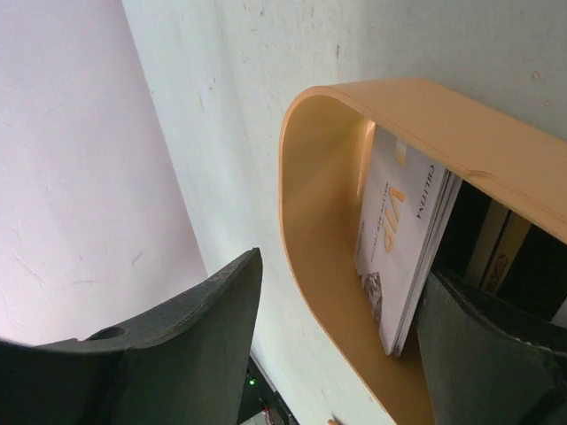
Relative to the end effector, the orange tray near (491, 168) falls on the right.
